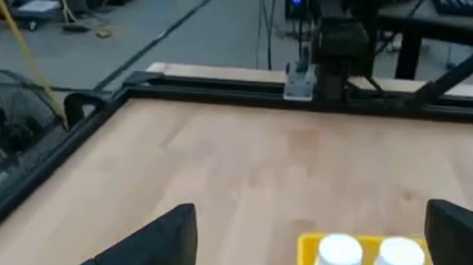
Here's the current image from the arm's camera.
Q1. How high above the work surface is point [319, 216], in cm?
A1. 0

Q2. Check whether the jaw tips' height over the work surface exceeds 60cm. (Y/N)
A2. N

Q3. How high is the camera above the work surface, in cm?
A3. 33

